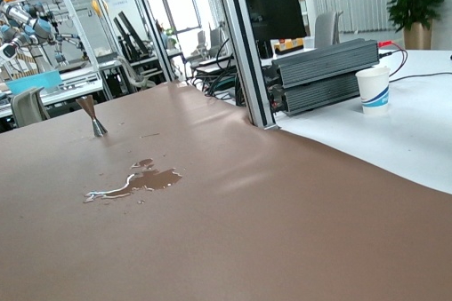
How wide do my fingers need to spread to hold the paper cup seen at (375, 83)? Roughly is fine.
Just about 0.06 m.

how far away is the paper cup seen at (375, 83) from the camera in this shot
Roughly is fine.
Somewhere near 0.69 m.

Can u tell how long the paper cup seen at (375, 83) is
Roughly is fine.
Roughly 0.10 m at its longest.

